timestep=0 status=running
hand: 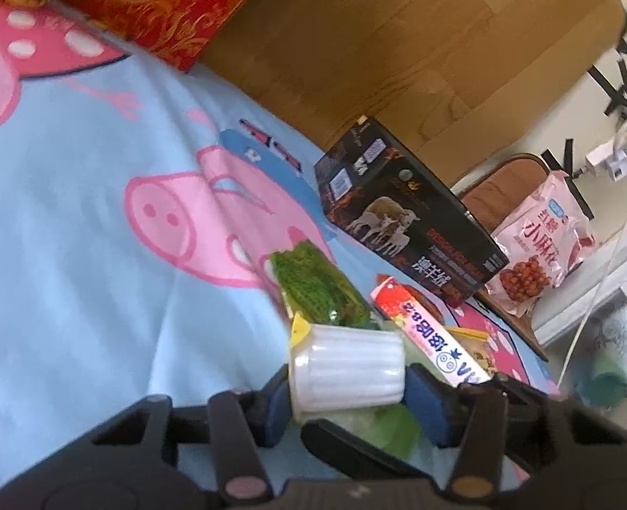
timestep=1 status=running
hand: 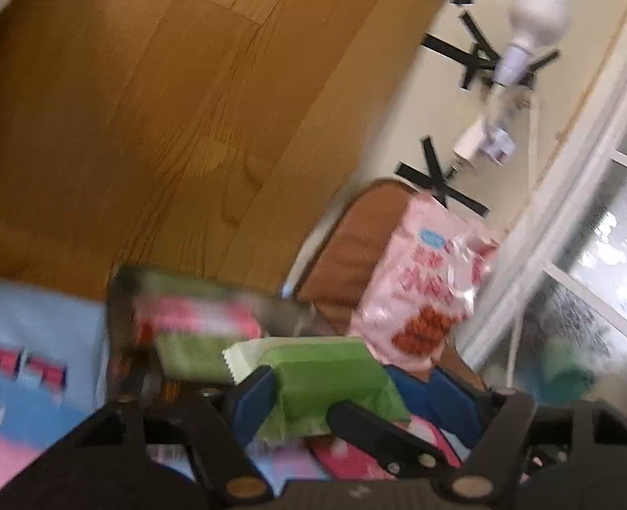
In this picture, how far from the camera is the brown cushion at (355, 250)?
0.487 meters
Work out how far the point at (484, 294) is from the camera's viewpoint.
0.680 meters
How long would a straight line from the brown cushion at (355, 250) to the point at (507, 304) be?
0.378 meters
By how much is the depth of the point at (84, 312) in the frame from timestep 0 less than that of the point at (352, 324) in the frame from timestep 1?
0.366 meters
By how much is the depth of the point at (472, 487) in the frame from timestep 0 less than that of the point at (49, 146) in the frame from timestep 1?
0.226 meters
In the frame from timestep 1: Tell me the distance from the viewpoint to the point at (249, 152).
0.372 meters
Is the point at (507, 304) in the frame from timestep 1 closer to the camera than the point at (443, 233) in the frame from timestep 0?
no
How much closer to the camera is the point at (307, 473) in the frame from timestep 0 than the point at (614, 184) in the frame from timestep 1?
0.411 meters
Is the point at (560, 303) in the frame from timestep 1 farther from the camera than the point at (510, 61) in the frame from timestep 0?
yes
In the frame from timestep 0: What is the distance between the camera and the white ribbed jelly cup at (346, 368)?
0.131 meters
